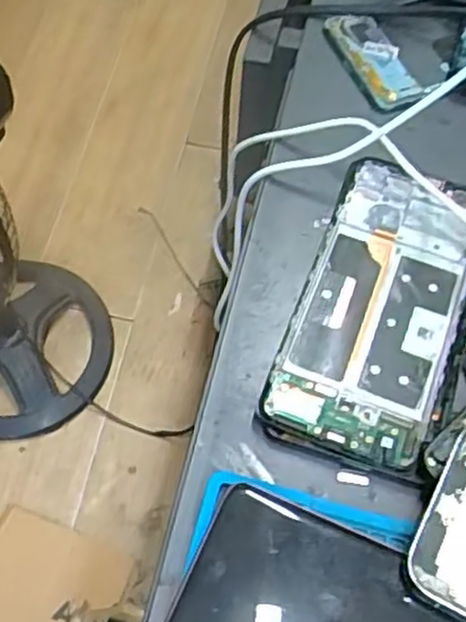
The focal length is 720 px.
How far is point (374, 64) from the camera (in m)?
0.403
